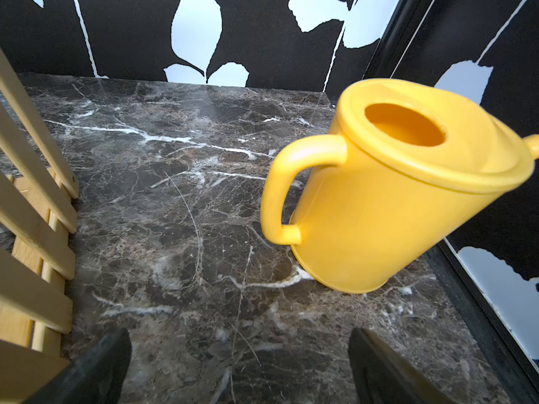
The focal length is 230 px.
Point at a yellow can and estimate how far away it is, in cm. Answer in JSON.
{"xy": [415, 159], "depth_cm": 10.2}
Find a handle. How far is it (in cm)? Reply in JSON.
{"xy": [314, 150], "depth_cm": 12.4}
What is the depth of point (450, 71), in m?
0.29
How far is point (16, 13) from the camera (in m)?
0.31
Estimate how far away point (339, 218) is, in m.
0.14
